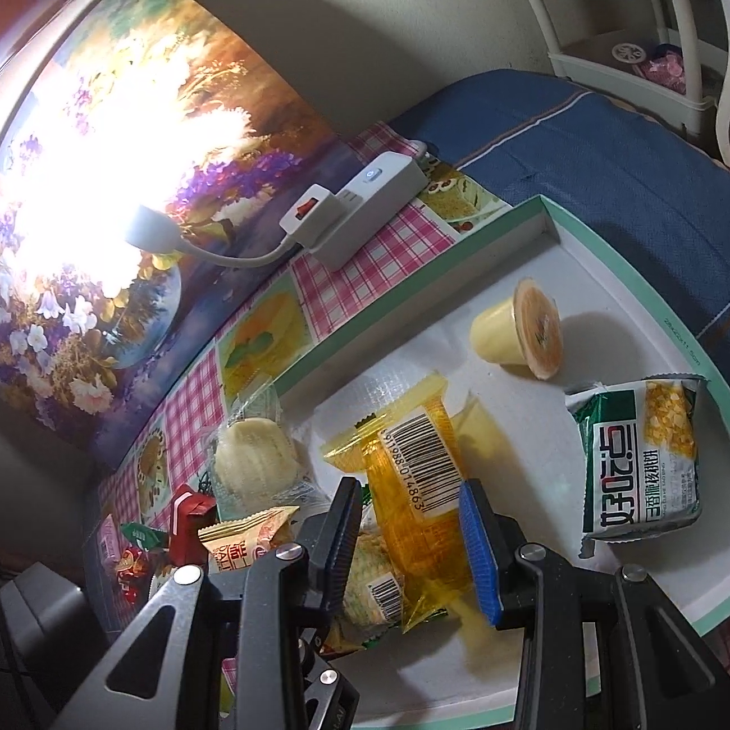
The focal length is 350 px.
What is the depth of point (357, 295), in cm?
24.8
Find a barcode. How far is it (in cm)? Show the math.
Position in the image: (429, 475)
Endpoints: (402, 422), (447, 511)
Size in pixels = sqrt((447 - 402)^2 + (511 - 422)^2) = 100 px
Actual size ≈ 4.1 cm
Distance = focal length * actual size / size in pixels = 350 * 4.1 / 100 = 14.3 cm
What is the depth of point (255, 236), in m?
0.283
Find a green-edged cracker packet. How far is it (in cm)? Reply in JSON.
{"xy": [635, 429], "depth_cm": 11.6}
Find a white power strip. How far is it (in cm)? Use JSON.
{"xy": [333, 226], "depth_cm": 24.3}
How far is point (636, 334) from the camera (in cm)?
15.0
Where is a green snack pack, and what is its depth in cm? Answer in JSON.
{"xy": [140, 535], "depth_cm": 26.0}
